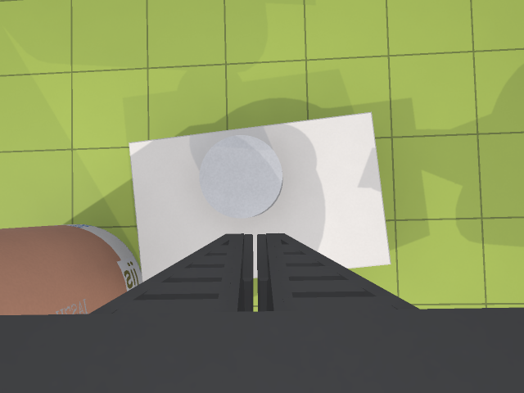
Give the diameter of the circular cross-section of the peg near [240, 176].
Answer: 31 mm.
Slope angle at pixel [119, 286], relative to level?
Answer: 90°.
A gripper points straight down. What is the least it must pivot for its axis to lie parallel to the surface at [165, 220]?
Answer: 90°.
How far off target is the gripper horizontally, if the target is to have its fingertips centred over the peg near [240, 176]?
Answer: 24 mm.
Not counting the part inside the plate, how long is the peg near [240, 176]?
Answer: 15 mm.
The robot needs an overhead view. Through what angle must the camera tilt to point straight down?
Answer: 4°.
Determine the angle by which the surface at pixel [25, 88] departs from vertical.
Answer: 90°.
